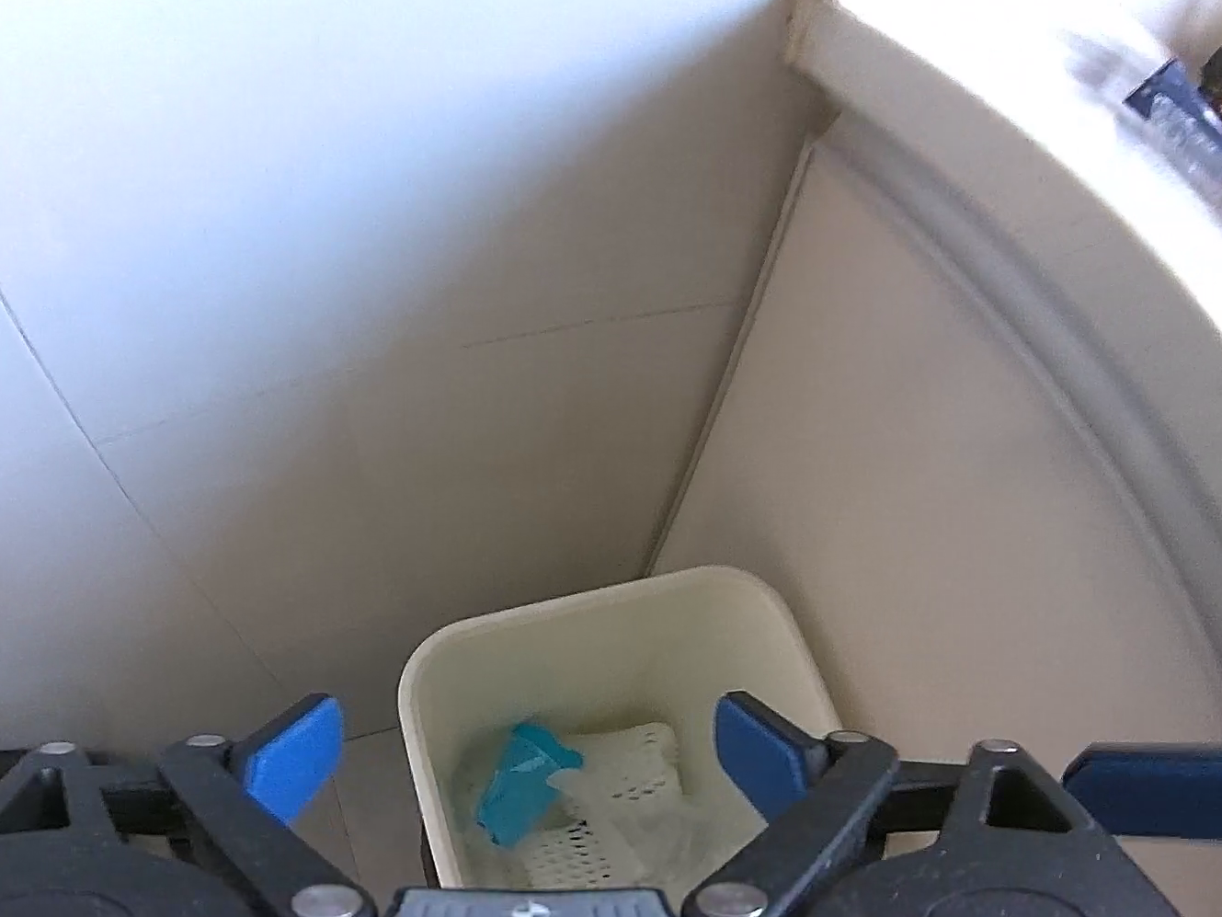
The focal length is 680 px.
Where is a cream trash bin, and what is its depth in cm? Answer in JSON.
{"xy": [716, 589], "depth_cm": 39.9}
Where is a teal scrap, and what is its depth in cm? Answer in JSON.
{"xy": [519, 783], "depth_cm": 44.9}
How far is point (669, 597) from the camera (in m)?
0.40
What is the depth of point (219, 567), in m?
0.40
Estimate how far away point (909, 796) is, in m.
0.08
